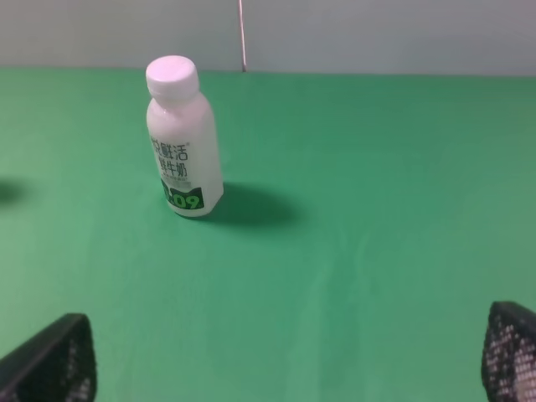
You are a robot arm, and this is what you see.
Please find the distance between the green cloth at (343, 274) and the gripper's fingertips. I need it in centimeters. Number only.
33.6
